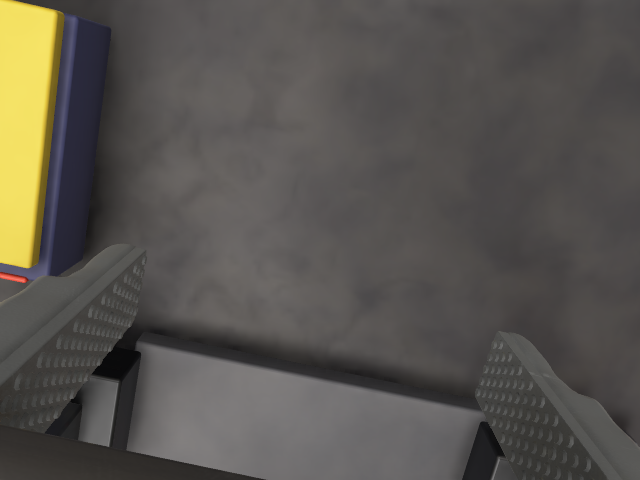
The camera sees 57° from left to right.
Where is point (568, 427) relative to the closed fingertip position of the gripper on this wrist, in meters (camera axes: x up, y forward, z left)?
(-0.015, -0.052, -0.057)

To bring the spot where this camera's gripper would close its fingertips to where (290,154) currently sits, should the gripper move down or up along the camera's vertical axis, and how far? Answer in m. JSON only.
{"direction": "up", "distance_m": 0.074}

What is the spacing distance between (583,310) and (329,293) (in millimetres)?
149

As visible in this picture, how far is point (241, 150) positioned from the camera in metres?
0.321

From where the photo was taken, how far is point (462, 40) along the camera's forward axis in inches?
12.05

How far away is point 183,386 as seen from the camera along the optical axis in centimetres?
33.7

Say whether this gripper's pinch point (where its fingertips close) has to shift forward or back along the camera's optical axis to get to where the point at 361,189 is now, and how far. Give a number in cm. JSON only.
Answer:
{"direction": "forward", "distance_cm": 14.2}

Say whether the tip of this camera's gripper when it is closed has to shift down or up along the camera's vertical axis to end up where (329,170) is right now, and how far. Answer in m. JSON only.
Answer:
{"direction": "up", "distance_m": 0.065}

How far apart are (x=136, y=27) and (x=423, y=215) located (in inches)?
7.24

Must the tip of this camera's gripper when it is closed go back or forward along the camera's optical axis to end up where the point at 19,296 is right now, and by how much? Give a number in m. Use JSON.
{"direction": "back", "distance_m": 0.058}

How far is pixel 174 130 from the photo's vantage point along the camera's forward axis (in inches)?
12.53

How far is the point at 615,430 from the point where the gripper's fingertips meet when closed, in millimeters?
87

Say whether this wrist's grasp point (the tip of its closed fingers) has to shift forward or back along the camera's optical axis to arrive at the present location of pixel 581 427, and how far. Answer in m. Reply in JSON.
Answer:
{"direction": "back", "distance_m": 0.052}

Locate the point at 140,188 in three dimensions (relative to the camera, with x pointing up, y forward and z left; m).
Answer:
(0.029, 0.326, 0.100)

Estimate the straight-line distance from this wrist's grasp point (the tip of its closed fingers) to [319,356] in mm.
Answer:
171

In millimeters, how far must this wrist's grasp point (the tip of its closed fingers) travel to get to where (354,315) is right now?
162

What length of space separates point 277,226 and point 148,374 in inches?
4.45

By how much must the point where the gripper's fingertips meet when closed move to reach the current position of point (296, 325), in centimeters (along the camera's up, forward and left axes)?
(-2.4, 16.1, 1.3)

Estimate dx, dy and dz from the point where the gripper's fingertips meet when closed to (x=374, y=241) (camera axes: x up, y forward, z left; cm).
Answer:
(2.6, 14.9, -3.2)

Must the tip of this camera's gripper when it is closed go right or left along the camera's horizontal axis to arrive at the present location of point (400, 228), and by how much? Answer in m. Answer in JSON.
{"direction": "right", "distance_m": 0.047}
